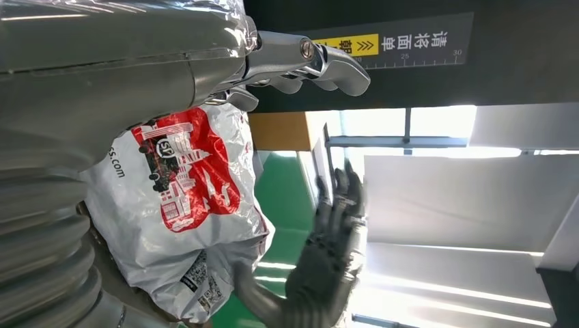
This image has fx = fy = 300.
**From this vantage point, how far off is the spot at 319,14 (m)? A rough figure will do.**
0.31m

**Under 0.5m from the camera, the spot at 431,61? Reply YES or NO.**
YES

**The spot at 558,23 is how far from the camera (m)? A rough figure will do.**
0.25m

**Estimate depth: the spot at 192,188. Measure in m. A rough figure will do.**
0.25m

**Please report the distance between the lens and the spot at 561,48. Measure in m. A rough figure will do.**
0.26m

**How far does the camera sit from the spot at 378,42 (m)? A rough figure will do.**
0.31m

